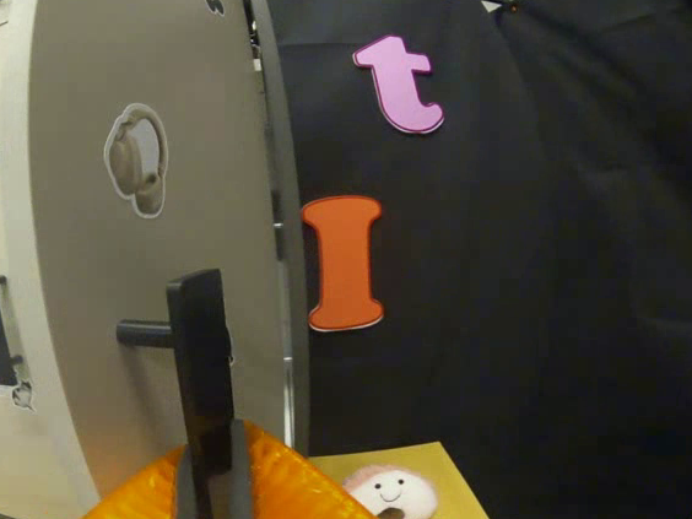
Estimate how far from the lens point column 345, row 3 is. 0.739 meters
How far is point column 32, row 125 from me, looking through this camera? 0.070 meters
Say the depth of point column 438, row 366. 0.833 meters
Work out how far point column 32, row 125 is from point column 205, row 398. 0.103 meters
